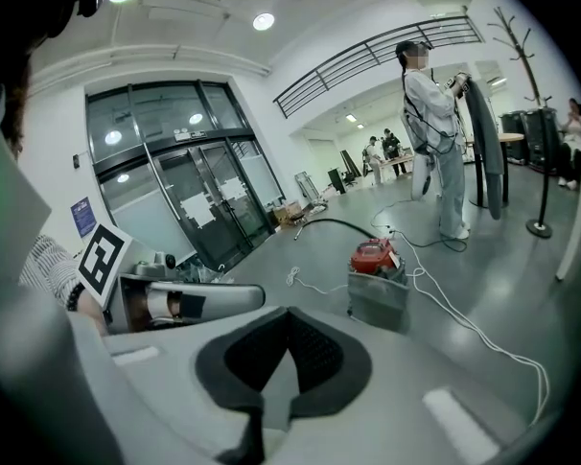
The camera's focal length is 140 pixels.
Between the spot at 296,103 and the spot at 236,209, how far is it in metres?
Answer:
3.56 metres
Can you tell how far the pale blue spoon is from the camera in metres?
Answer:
pale blue spoon not visible
Give a pixel on the vacuum cleaner, and its distance along the optical axis in metres.
Answer:
377,265, 0.62 metres
please estimate depth for the spot at 368,200
(Unit: metres)
Answer:
2.70 metres
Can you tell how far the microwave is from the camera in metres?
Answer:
microwave not visible
